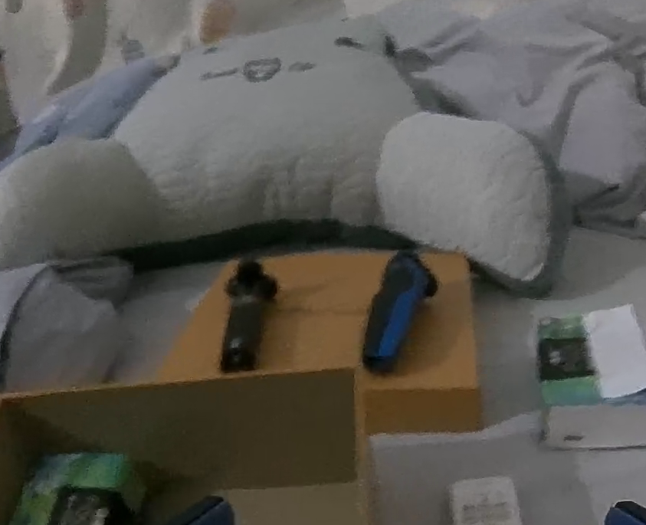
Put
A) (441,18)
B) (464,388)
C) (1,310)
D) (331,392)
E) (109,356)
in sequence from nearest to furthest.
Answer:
(331,392)
(464,388)
(1,310)
(109,356)
(441,18)

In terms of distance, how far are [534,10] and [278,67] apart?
0.506m

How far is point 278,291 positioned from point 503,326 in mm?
230

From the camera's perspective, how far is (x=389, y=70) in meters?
0.758

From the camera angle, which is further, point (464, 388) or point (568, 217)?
point (568, 217)

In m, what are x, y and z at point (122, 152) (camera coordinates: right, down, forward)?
(-0.260, -0.148, 0.706)

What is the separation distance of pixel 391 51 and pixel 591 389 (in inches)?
29.12

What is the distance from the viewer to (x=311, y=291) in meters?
0.584

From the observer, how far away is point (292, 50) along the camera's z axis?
781 mm

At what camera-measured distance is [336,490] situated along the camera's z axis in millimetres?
390

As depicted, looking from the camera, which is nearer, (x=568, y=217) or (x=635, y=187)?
(x=568, y=217)

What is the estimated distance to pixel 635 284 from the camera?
59.8 cm

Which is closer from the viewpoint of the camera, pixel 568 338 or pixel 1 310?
pixel 568 338

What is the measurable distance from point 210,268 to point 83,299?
21.6 centimetres

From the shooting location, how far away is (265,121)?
70.0 centimetres

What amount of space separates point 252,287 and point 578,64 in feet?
2.087

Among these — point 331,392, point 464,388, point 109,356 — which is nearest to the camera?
point 331,392

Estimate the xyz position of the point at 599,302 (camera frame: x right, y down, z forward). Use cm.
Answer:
(29.8, 3.6, 57.5)

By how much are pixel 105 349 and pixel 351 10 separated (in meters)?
1.007

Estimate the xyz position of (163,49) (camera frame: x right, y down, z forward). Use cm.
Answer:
(-40.7, -53.8, 133.8)

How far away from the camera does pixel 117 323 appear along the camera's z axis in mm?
596

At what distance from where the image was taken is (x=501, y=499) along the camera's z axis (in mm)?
346

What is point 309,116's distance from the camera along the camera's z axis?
0.696m
